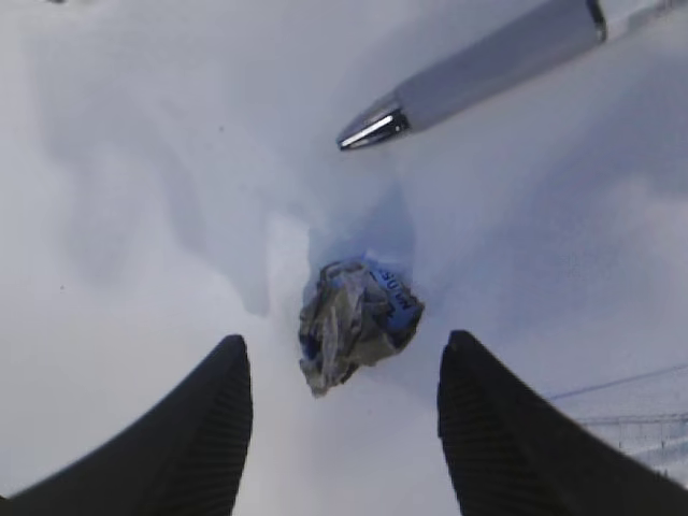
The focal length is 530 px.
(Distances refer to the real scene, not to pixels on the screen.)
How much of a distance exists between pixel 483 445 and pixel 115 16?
4.48 inches

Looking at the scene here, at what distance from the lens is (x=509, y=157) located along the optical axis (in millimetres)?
120

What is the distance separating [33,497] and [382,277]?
85 millimetres

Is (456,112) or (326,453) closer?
(456,112)

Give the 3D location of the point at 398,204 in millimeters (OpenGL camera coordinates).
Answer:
(13, 8, -127)

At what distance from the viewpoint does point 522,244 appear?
0.418ft

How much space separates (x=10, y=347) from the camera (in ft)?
0.507

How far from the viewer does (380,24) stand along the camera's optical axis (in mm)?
111

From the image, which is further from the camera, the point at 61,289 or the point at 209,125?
the point at 61,289

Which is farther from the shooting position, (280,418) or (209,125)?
(280,418)

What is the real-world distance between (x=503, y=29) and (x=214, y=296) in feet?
0.310

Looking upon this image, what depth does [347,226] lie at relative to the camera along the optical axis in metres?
0.130

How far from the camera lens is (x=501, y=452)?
0.263 feet

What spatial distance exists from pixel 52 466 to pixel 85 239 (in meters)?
0.085

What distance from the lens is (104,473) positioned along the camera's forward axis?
0.069 meters

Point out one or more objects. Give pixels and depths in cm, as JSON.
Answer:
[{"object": "crumpled paper scrap", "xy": [355, 324], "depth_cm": 12.6}]

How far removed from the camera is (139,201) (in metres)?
0.132

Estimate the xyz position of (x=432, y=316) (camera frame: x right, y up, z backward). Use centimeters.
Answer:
(2.3, -2.1, -13.7)
